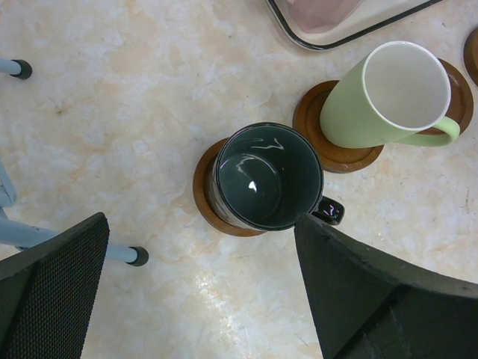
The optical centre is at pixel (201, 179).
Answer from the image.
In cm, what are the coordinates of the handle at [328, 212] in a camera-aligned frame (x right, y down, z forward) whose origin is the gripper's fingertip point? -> (11.0, 0.9, 12.6)
